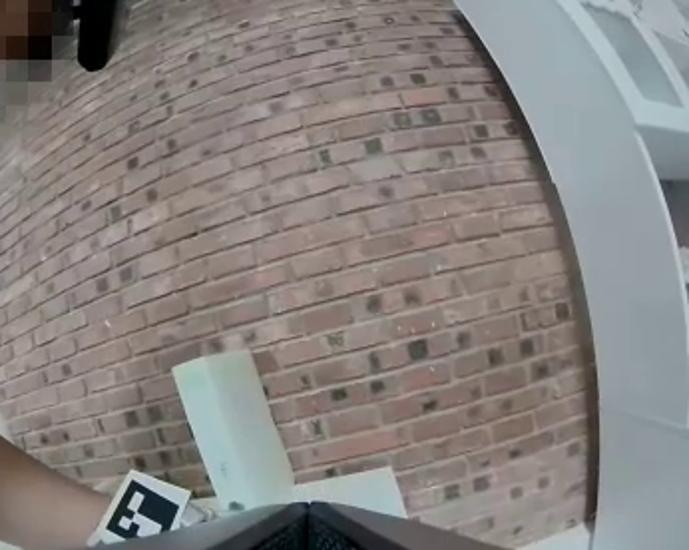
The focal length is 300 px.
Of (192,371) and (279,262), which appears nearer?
(192,371)

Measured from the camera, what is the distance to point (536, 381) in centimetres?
62.4

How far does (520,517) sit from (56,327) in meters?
1.37

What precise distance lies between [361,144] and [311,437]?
2.223 feet

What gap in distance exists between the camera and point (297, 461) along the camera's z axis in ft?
1.89

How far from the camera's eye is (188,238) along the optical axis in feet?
2.18

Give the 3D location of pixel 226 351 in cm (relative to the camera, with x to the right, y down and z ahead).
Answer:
(-26.3, 16.2, 61.8)

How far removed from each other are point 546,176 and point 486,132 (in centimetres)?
18.3

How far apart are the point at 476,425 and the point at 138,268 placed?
889 millimetres

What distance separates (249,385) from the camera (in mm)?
532

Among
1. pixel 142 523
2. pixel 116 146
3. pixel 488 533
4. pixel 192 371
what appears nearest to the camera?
pixel 142 523

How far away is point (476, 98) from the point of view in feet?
2.45

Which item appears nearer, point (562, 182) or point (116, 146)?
point (562, 182)

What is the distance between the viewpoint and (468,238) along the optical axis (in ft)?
2.22

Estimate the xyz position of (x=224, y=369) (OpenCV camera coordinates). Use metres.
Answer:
(-0.194, 0.146, 0.440)

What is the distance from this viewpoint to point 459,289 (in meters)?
0.66

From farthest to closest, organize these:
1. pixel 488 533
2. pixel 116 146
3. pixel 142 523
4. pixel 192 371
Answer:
pixel 116 146 → pixel 488 533 → pixel 192 371 → pixel 142 523

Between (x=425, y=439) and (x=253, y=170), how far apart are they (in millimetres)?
730

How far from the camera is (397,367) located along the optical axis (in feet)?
2.04

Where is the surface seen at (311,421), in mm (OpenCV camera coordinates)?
(-69, 315, 595)

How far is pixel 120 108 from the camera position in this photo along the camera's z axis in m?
0.74

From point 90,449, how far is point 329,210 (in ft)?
2.92
